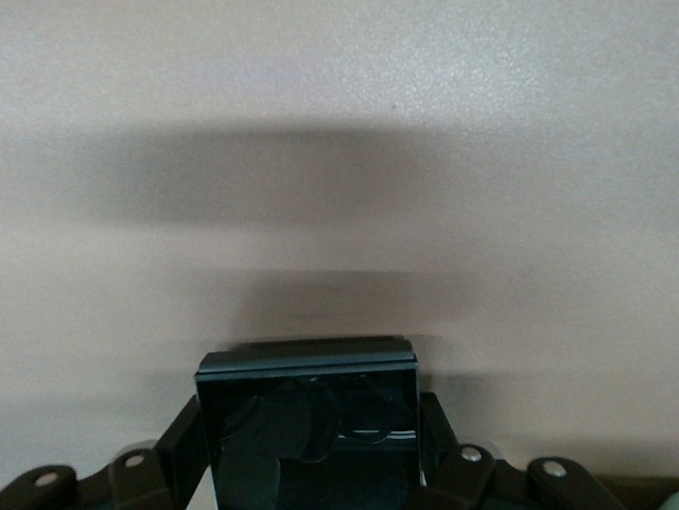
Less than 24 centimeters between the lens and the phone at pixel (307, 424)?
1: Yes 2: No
1: Yes
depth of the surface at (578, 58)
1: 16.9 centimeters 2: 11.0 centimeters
2: 11.0 centimeters
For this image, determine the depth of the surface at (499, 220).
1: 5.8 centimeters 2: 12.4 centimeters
2: 12.4 centimeters
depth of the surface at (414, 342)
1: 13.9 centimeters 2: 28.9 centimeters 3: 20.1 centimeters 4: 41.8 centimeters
1: 13.9 centimeters
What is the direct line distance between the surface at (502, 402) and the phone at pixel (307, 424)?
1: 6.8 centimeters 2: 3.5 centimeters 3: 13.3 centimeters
1: 6.8 centimeters
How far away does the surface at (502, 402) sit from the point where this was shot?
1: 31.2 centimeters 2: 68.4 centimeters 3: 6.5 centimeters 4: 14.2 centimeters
4: 14.2 centimeters
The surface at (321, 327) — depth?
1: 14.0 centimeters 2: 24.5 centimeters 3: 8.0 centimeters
1: 14.0 centimeters
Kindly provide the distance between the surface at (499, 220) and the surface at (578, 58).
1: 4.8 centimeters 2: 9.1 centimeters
1: 4.8 centimeters
